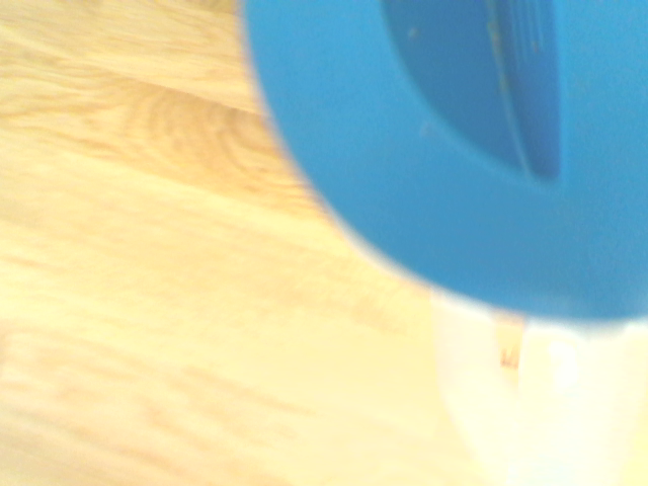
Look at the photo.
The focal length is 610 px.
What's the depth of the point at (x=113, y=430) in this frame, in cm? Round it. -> Seen from the camera, the point at (x=113, y=430) lies at a depth of 36 cm.
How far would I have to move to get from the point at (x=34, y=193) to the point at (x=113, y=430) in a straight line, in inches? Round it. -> The distance separating the point at (x=34, y=193) and the point at (x=113, y=430) is roughly 6 in.
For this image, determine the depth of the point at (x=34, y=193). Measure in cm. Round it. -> The depth of the point at (x=34, y=193) is 36 cm.
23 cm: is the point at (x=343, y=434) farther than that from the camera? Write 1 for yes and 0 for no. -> 1
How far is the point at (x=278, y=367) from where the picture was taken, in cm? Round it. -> The depth of the point at (x=278, y=367) is 36 cm.
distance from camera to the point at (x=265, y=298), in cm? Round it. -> Relative to the camera, the point at (x=265, y=298) sits at a depth of 36 cm.
